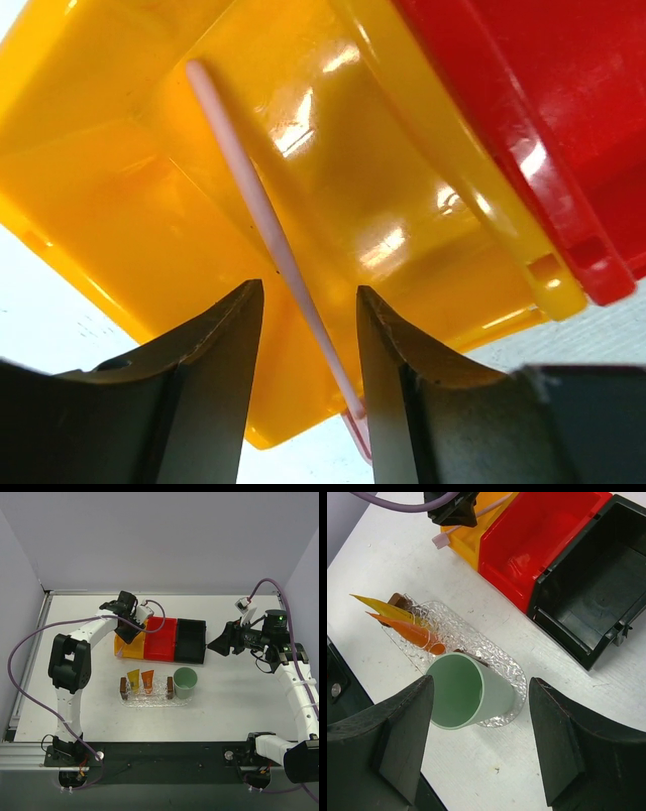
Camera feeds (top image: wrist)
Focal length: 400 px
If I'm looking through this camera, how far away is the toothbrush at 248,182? The camera is 15.4 centimetres from the toothbrush at 248,182.
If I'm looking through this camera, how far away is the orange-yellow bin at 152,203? The camera is 16.0 centimetres from the orange-yellow bin at 152,203.
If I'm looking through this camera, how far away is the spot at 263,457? The camera is 28.0 centimetres from the spot at 263,457.
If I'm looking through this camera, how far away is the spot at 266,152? The camera is 17.1 centimetres from the spot at 266,152.
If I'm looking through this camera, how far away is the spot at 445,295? The camera is 16.9 centimetres from the spot at 445,295.
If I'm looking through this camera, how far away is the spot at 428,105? The camera is 8.4 centimetres from the spot at 428,105.
